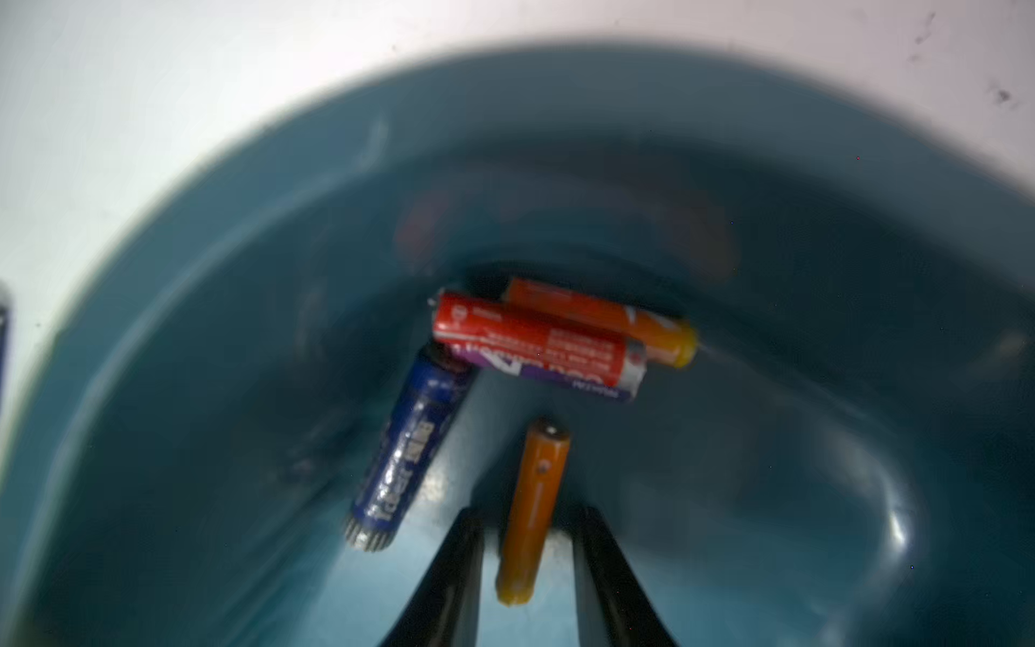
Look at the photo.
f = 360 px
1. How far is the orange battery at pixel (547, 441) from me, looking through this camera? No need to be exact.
9 centimetres
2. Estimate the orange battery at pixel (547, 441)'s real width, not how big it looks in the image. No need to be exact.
1 centimetre
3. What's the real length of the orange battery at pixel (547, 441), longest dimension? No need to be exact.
5 centimetres
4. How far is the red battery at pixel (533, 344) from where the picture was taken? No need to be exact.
7 centimetres
